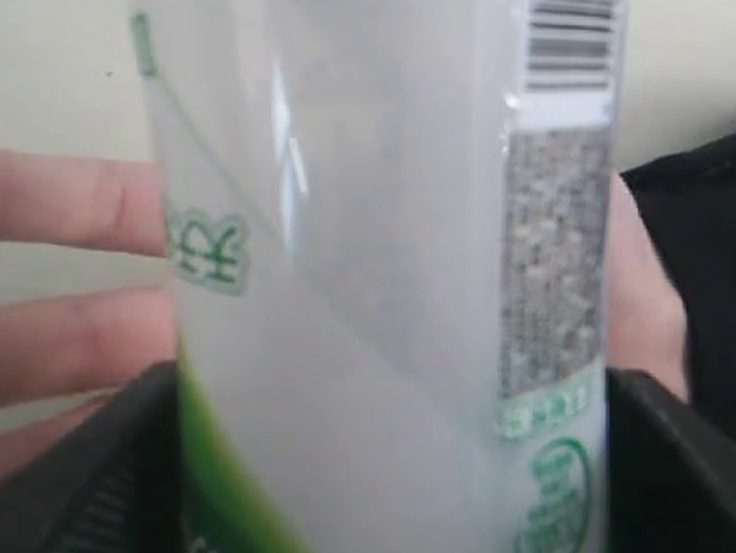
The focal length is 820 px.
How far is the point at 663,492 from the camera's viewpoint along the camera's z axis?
95 mm

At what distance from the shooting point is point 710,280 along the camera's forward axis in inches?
8.34

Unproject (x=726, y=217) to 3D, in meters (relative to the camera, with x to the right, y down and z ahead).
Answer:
(0.098, -0.016, 0.220)

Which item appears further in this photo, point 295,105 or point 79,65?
point 79,65

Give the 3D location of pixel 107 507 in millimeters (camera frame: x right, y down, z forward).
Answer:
(-26, 23, 87)

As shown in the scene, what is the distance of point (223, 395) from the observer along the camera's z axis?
0.090 m

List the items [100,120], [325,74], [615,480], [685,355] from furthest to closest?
1. [100,120]
2. [685,355]
3. [615,480]
4. [325,74]

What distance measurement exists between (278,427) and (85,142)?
0.673 feet

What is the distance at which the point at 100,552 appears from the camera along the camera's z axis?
0.280 ft

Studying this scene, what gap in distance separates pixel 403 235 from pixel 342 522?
2.9 centimetres

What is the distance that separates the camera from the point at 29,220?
14.9cm

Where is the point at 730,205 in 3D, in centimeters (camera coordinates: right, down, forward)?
(10.0, -2.0, 22.3)

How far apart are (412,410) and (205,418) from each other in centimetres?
2.4

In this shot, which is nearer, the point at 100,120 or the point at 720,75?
the point at 100,120

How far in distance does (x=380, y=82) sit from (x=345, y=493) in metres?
0.042

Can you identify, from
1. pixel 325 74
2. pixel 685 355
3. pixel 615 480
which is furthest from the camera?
pixel 685 355

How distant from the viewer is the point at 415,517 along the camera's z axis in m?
0.085

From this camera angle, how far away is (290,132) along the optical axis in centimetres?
8.4

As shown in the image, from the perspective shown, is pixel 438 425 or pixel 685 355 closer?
pixel 438 425

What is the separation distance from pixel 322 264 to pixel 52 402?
18.9cm

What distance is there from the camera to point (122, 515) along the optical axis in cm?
9.1

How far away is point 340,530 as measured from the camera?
0.278 ft

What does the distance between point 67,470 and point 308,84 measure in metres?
0.047
